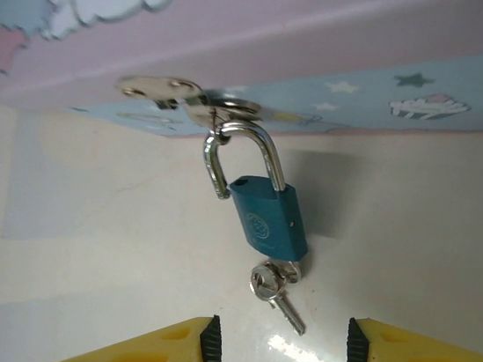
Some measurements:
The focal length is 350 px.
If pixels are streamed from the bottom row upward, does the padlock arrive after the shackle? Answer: no
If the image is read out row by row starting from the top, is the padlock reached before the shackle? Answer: no
